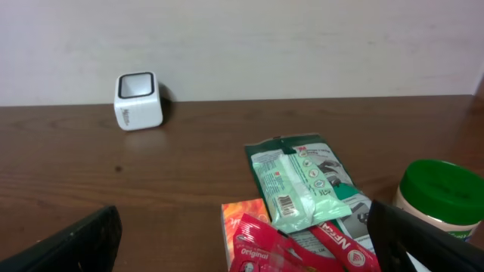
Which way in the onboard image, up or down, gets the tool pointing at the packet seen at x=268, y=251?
Down

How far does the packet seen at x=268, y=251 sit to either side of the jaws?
2.5 centimeters right

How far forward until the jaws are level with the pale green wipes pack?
13.5 centimeters

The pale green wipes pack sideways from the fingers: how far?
6.7 centimeters right

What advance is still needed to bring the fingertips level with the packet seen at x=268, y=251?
8.4 centimeters

